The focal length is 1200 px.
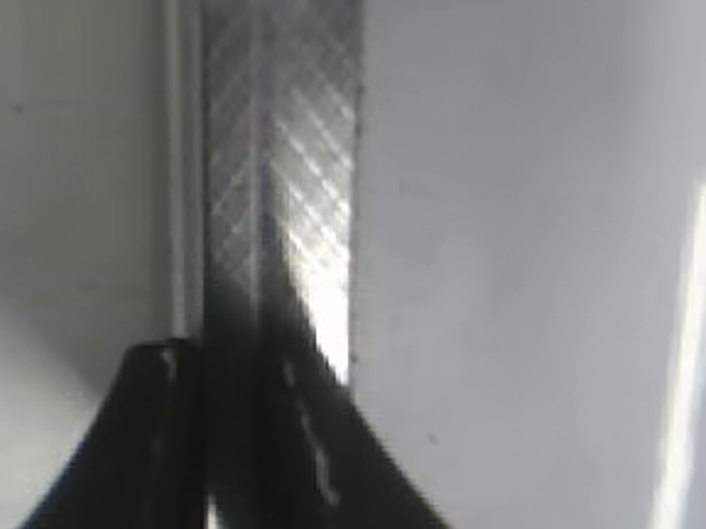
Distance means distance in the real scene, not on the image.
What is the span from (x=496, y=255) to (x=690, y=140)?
24mm

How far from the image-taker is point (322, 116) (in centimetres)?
11.4

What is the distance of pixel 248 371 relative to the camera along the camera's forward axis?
12.1 centimetres

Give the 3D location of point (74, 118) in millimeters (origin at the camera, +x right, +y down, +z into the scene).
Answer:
(-26, -14, 112)

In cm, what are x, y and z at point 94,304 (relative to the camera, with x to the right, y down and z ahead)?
(-2.6, 0.4, 12.2)

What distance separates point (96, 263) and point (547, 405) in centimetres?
5.5

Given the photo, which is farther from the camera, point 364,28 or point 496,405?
point 496,405

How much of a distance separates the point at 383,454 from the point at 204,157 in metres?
0.032

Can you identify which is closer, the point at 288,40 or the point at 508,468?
the point at 288,40

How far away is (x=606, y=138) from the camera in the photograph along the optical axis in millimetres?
130

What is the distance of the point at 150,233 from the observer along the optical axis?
0.119 meters

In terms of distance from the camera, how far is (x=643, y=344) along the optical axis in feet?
0.472

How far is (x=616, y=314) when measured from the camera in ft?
0.462

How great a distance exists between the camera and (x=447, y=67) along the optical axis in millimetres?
120

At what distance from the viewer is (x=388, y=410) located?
5.40 inches

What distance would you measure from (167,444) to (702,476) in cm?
8.2

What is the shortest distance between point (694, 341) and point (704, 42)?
0.118 ft

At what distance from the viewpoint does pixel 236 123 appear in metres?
0.111

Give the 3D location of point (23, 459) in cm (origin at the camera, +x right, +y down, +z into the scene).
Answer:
(-3.5, 2.1, 12.8)
